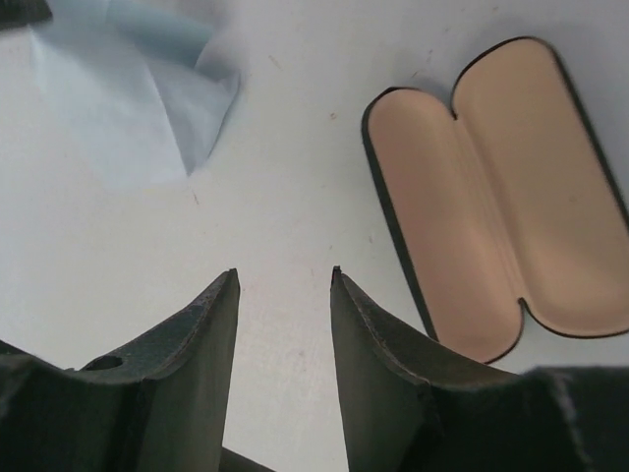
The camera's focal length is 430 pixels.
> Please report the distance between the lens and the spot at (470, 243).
26.2 cm from the camera.
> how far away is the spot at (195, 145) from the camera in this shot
I'd say 31.0 cm.
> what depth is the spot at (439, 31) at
It's about 26.7 cm away.
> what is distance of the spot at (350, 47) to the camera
The spot at (350, 47) sits about 28.1 cm away.
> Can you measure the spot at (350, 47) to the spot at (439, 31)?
Approximately 5.6 cm.
